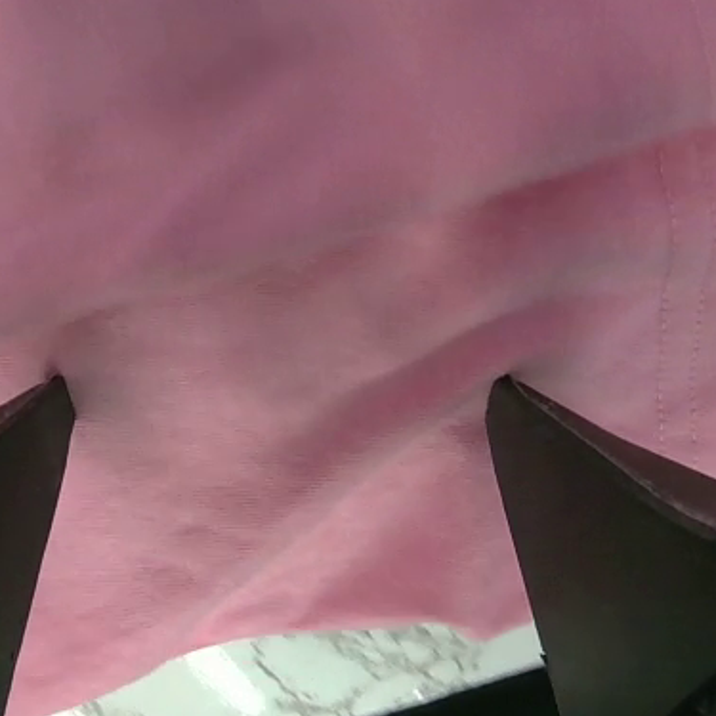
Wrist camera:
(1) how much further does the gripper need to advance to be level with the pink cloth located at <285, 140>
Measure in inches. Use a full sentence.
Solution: The pink cloth located at <285, 140> lies ahead of the gripper tips, along the gripper axis, by 0.7 in.
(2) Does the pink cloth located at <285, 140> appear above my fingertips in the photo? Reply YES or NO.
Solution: YES.
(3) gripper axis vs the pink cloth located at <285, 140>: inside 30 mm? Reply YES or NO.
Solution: NO
